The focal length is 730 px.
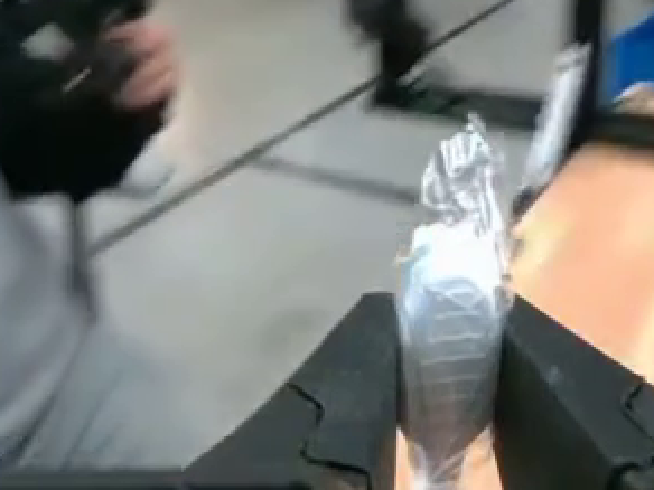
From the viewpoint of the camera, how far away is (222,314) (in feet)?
6.762

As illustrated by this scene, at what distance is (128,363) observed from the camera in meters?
0.910

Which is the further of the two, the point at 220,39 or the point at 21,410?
the point at 220,39

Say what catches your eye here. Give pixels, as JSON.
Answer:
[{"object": "clear-wrapped toothbrush", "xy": [446, 296]}]

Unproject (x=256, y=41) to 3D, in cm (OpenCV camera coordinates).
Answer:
(-41.5, -120.6, 422.0)

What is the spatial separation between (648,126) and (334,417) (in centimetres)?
78.2

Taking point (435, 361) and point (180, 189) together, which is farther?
point (180, 189)

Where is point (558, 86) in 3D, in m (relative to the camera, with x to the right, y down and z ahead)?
(0.239, -0.164, 0.722)

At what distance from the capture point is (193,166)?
2.919m

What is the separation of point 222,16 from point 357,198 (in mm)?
2724

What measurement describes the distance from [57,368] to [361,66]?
3.093 m

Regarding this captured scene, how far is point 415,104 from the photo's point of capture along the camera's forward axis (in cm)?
89.5

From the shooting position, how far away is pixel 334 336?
8.8cm

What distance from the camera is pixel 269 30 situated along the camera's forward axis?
14.436 ft

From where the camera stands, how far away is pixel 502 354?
0.089m

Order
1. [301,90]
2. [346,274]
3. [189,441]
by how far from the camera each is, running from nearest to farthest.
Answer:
[189,441] → [346,274] → [301,90]

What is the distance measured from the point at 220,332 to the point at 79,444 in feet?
3.841

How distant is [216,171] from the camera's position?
9.368 ft
